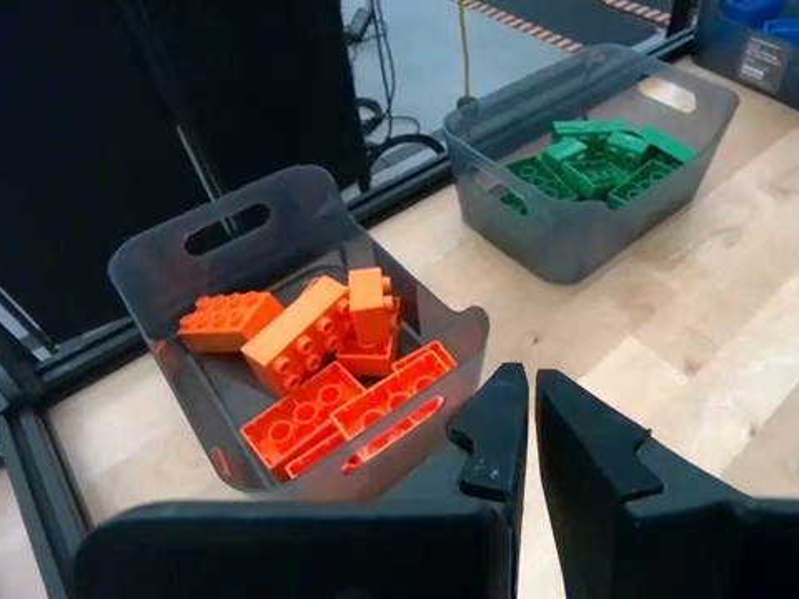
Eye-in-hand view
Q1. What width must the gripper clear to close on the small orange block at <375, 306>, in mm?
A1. 24 mm

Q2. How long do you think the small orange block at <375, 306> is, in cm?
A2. 4 cm

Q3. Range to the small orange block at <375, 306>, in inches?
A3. 12 in

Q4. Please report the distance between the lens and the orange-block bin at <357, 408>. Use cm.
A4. 27 cm

